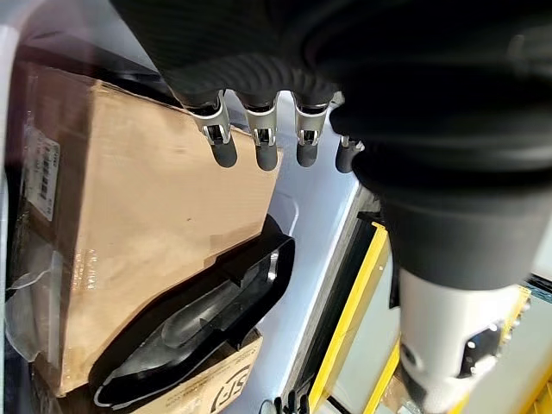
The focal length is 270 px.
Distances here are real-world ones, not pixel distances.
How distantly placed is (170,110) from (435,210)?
235mm

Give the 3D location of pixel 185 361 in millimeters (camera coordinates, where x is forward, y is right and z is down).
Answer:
(361, -128, 185)

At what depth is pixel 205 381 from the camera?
0.398m

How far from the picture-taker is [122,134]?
0.677 feet

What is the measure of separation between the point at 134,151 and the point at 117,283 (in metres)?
0.129

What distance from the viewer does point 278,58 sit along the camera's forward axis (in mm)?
70

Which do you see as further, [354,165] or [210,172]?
[210,172]

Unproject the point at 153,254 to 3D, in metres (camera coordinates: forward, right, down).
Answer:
(0.278, -0.133, 0.032)

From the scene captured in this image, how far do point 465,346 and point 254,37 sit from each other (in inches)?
3.59

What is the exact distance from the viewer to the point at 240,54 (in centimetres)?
7.0

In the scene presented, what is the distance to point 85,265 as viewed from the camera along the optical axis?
22.6 centimetres

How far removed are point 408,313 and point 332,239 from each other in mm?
383

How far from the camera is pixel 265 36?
0.062 m

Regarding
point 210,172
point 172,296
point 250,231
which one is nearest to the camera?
point 210,172

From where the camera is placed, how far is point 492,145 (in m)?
0.044

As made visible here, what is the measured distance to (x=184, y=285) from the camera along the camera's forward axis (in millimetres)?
342

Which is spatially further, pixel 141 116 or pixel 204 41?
pixel 141 116
